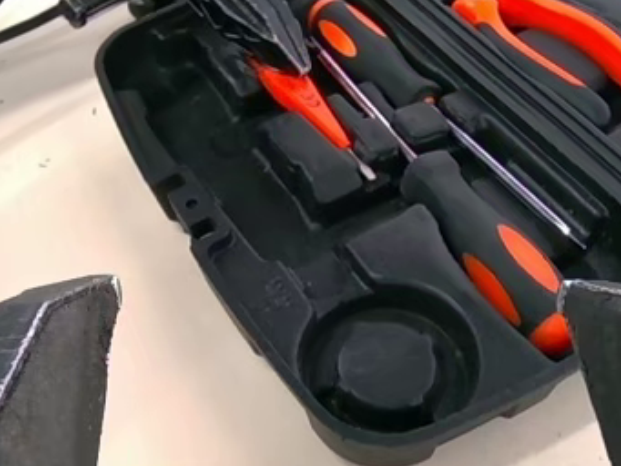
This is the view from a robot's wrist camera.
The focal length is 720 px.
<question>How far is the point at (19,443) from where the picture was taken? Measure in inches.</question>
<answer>2.5 inches.</answer>
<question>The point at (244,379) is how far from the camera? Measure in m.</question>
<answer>0.255 metres.</answer>
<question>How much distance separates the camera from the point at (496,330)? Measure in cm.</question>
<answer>23.3 centimetres.</answer>
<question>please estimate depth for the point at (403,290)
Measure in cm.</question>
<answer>24.9 centimetres.</answer>
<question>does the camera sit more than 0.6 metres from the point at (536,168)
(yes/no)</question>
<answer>No.</answer>
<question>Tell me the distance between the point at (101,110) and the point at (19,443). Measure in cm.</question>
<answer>30.6 centimetres.</answer>
